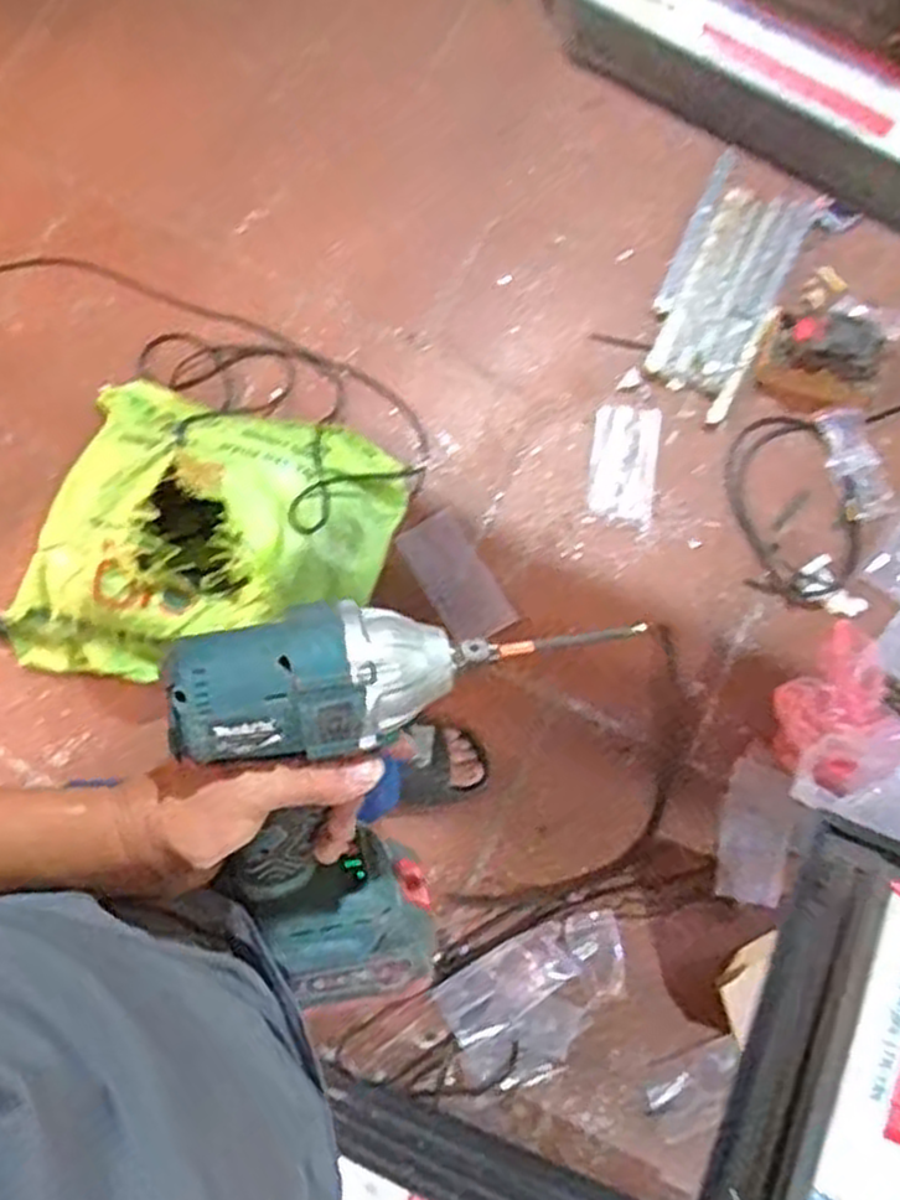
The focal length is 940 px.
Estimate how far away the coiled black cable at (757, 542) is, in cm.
140.8
